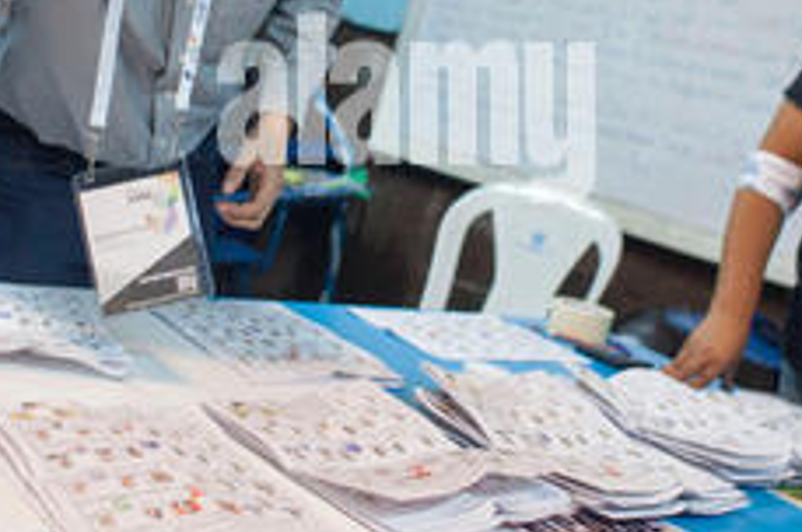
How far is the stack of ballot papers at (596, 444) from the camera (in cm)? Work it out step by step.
Edge pixels: (443, 367), (703, 514)
Physical span ≈ 33.5 cm
Span in the image = √((703 - 443)² + (514 - 367)²) = 299 px
Focal length ≈ 1110 px
Distance = focal length · physical span / span in the image = 1110 · 33.5 / 299 = 124.4 cm
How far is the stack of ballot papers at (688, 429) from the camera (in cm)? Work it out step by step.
Edge pixels: (580, 377), (796, 472)
Physical span ≈ 30.1 cm
Span in the image = √((796 - 580)² + (472 - 377)²) = 236 px
Distance = focal length · physical span / span in the image = 1110 · 30.1 / 236 = 141.6 cm
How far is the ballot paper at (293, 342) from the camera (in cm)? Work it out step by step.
Edge pixels: (157, 310), (399, 380)
Physical span ≈ 32.3 cm
Span in the image = √((399 - 157)² + (380 - 310)²) = 252 px
Distance = focal length · physical span / span in the image = 1110 · 32.3 / 252 = 142.3 cm
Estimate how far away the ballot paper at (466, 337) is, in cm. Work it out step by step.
Edge pixels: (351, 309), (582, 359)
Physical span ≈ 37.4 cm
Span in the image = √((582 - 351)² + (359 - 309)²) = 236 px
Distance = focal length · physical span / span in the image = 1110 · 37.4 / 236 = 175.9 cm
